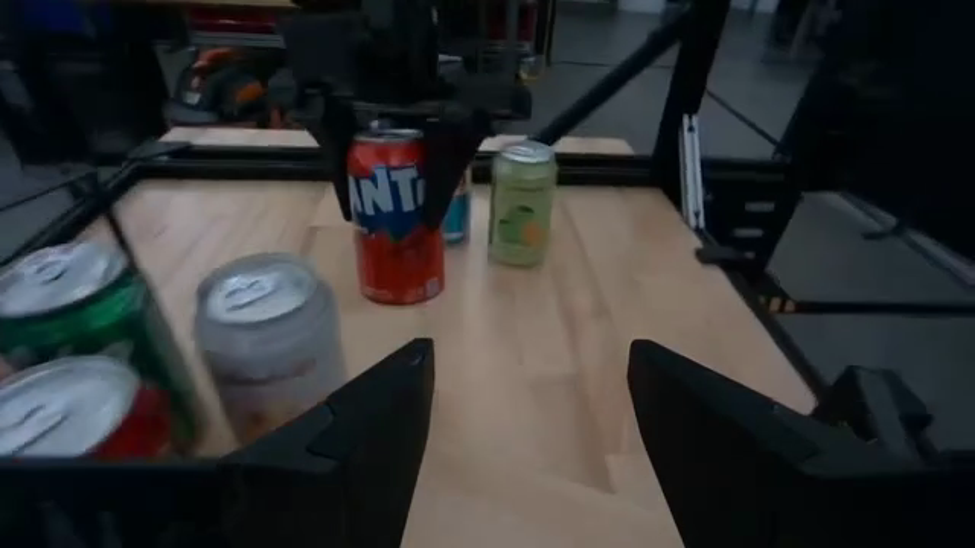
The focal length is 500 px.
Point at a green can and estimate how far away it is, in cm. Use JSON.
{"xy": [526, 169], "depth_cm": 47.4}
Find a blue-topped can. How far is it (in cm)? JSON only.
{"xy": [462, 215], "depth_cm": 55.6}
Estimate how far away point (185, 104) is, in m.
2.100
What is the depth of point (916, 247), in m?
2.356
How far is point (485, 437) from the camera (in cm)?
36.8
